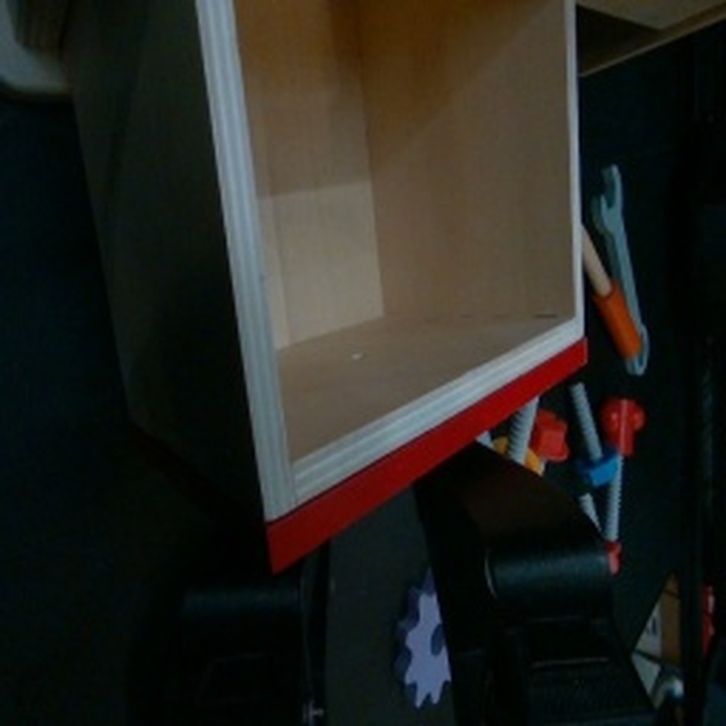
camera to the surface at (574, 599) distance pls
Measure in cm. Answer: Roughly 7.1 centimeters.
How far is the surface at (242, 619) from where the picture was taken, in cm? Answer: Roughly 6.9 centimeters.
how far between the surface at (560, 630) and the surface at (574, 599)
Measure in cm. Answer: Roughly 0.4 centimeters.
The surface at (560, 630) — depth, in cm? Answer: Roughly 7.0 centimeters.
